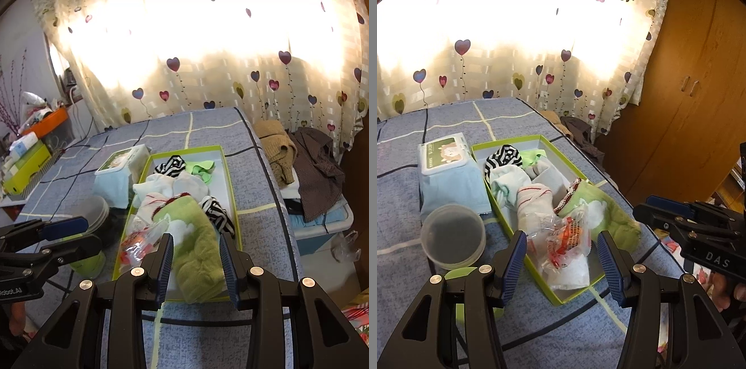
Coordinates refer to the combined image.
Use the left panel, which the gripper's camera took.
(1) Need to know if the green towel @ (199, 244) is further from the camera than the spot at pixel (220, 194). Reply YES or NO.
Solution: NO
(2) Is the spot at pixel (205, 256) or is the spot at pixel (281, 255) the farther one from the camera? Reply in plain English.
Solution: Depth comparison of the spot at pixel (205, 256) and the spot at pixel (281, 255): the farther is the spot at pixel (281, 255).
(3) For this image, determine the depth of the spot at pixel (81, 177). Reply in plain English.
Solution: From where the picture was taken, the spot at pixel (81, 177) is about 451 mm away.
